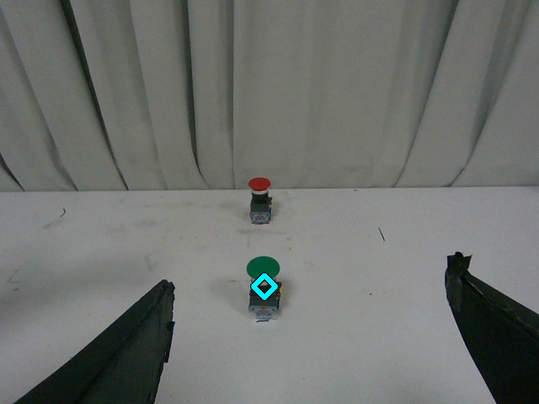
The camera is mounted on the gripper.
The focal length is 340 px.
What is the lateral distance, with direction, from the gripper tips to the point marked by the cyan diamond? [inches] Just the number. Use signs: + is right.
-0.6
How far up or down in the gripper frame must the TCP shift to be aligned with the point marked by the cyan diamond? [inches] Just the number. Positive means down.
7.9
